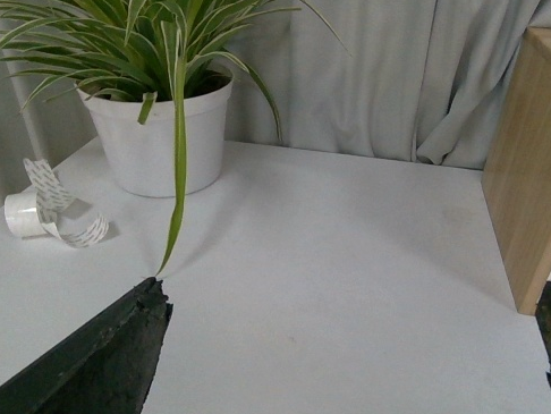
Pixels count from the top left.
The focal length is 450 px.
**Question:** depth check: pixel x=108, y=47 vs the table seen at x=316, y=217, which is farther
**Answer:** The table seen at x=316, y=217.

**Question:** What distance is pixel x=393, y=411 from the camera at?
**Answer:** 33.5 centimetres.

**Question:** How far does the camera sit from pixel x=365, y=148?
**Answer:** 67.9 centimetres.

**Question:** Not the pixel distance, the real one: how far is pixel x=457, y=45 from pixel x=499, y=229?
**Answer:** 22.6 centimetres.

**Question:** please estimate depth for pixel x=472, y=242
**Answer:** 51.0 centimetres.

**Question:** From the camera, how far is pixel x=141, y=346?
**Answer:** 8.8 centimetres.

